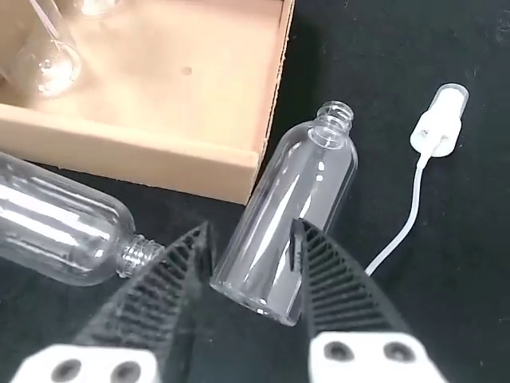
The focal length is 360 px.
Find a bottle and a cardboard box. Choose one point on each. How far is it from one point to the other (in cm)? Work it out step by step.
Bottle: at (307, 177), depth ≈ 16.5 cm
Cardboard box: at (169, 105), depth ≈ 21.0 cm
Difference in the image plane ≈ 8.5 cm
Depth difference = 21.0 − 16.5 = 4.5 cm
Straight-line distance = √(difference in the image plane² + depth difference²) = √(8.5² + 4.5²) = 9.6 cm
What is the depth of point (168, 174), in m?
0.171
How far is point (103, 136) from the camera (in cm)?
14.9
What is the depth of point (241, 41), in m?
0.229
